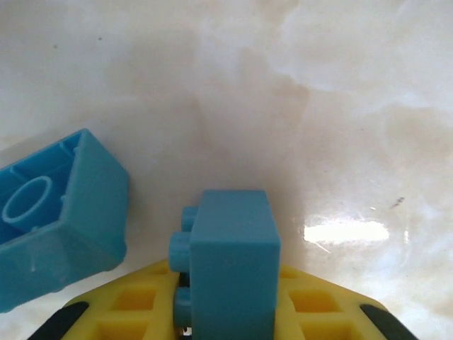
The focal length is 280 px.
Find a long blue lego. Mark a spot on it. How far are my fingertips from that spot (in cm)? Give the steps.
Where the fingertips would meet: at (224, 274), depth: about 9.4 cm
Long blue lego: at (227, 244), depth: about 5.7 cm
Ahead = object depth - fingertip depth = 5.7 - 9.4 = -3.7 cm
Right of the fingertips: about 0.0 cm
Down from the fingertips: about -1.9 cm
Total distance = sqrt(ahead^2 + right^2 + down^2) = sqrt((-3.7)^2 + 0.0^2 + (-1.9)^2) = 4.2 cm
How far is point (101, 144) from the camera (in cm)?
7.6
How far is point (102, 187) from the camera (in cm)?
7.2
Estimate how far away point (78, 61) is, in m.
0.077
